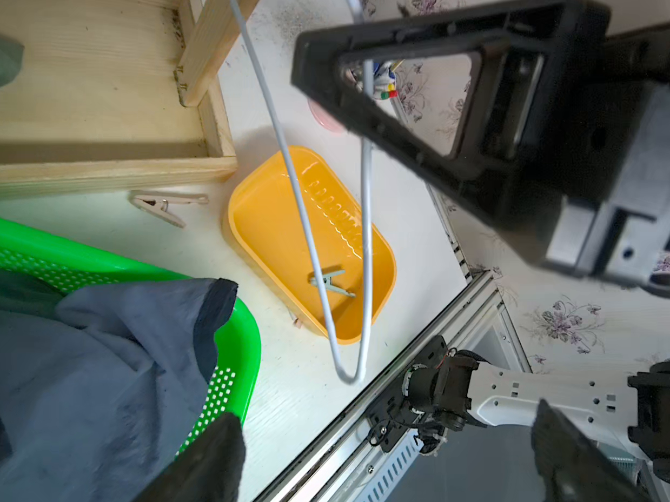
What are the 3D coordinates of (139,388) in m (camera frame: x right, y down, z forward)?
(-0.160, 0.106, 0.344)

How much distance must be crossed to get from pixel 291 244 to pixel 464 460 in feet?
1.58

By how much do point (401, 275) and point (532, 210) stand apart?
550mm

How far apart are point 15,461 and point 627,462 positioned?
1.630ft

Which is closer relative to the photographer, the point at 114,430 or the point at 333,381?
the point at 114,430

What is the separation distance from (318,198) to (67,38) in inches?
12.78

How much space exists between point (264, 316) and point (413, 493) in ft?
1.18

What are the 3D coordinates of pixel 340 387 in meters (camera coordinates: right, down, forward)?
(0.013, 0.183, 0.547)

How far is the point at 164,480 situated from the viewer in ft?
0.26

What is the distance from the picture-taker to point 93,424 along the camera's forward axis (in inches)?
12.26

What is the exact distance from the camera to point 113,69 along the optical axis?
0.45 meters

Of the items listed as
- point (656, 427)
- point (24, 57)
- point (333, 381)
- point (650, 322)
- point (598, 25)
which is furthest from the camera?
point (650, 322)

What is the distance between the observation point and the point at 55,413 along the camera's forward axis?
0.903ft

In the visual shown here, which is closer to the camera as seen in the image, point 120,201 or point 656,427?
point 656,427

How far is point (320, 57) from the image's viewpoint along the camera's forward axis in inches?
4.25

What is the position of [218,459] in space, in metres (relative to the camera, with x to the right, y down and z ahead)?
(-0.025, 0.043, 0.090)

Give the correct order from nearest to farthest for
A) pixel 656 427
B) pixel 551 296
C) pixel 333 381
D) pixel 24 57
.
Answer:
pixel 656 427
pixel 24 57
pixel 333 381
pixel 551 296

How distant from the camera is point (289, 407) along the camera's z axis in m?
0.50

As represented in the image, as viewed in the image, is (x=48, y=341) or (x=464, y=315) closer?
(x=48, y=341)

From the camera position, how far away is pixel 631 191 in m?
0.08

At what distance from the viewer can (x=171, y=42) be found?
488mm

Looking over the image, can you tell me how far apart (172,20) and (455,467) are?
0.78m

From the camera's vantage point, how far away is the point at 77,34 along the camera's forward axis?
43.7 cm
